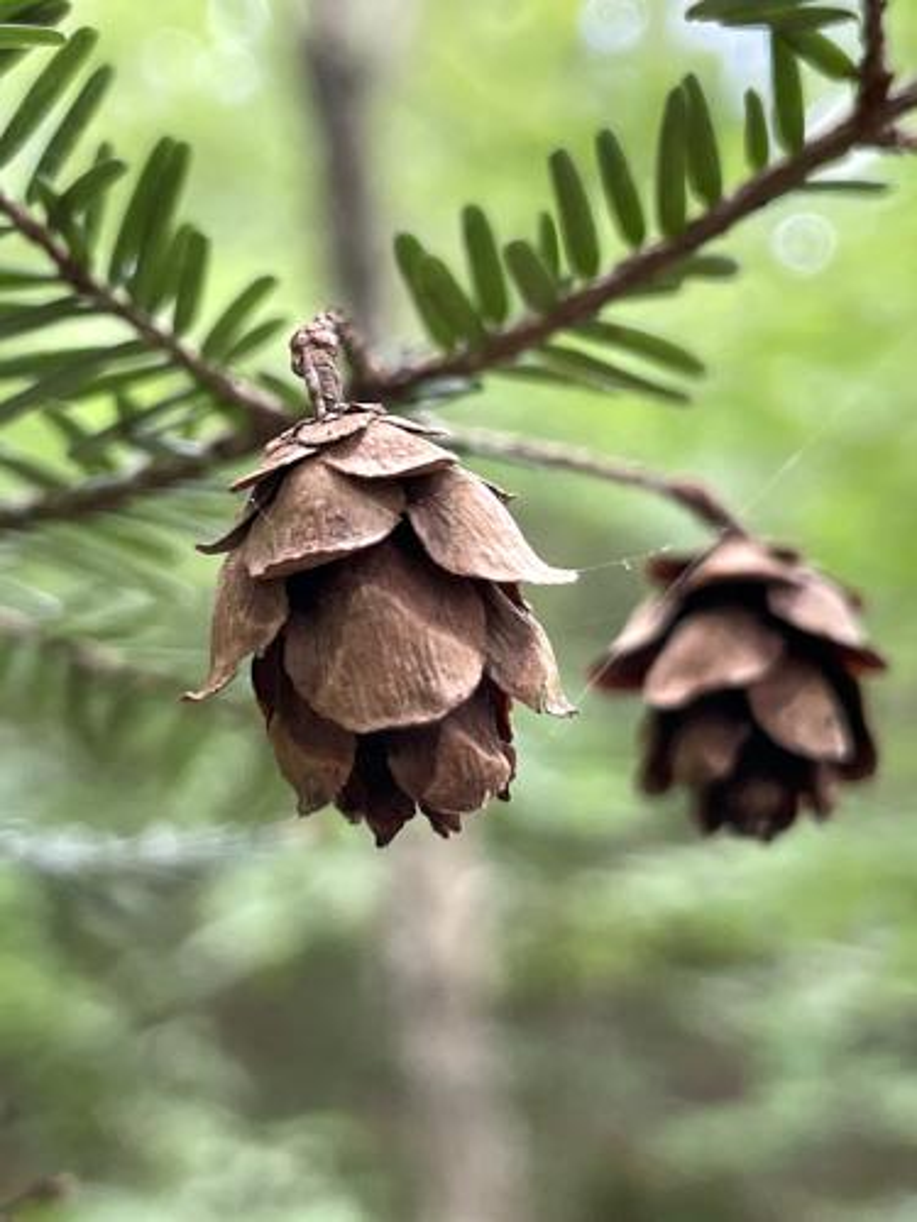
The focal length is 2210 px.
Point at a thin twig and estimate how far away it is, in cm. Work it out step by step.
Pixel: (595, 470)
Edges: (451, 428), (742, 526)
Apparent size = sqrt((742 - 451)^2 + (526 - 428)^2) = 307 px
Real size: about 1.5 cm
Distance from the camera = focal length * real size / apparent size = 2210 * 1.5 / 307 = 10.8 cm
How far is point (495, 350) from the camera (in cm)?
10.3
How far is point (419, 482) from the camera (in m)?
0.09
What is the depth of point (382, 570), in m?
0.08
